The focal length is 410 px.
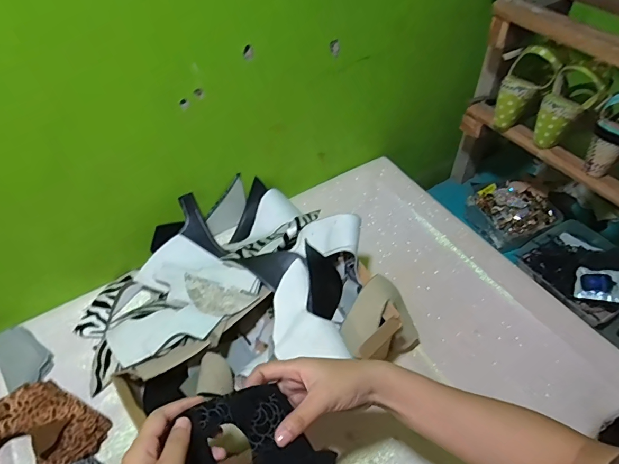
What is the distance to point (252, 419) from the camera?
36.1cm

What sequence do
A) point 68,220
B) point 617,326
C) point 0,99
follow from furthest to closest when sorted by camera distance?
1. point 617,326
2. point 68,220
3. point 0,99

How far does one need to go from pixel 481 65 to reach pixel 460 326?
0.535 m

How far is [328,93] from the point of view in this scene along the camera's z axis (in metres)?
0.744

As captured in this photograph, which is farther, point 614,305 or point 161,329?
point 614,305

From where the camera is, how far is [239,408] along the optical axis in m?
0.364

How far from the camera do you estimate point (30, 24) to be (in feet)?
1.551

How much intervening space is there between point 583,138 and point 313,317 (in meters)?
0.584

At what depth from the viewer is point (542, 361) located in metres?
0.585

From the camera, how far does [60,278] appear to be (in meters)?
0.651

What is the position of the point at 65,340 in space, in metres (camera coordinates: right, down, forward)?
(-0.371, 0.166, 0.640)

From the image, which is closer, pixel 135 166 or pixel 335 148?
pixel 135 166

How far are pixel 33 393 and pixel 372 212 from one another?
59.9cm

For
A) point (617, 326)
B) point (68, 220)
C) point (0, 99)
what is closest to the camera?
point (0, 99)

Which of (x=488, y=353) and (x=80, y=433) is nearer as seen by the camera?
(x=80, y=433)

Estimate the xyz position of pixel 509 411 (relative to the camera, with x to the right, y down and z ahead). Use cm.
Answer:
(18.4, 16.5, 36.9)

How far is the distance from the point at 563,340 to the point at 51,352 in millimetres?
764

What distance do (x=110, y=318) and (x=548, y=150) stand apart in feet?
2.561

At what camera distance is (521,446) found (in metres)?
0.344

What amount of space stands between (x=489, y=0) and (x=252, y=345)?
2.401 feet

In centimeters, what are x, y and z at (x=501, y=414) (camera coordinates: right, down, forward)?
(17.6, 16.7, 36.7)

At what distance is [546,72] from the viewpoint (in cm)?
80.9

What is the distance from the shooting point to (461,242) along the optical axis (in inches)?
28.47
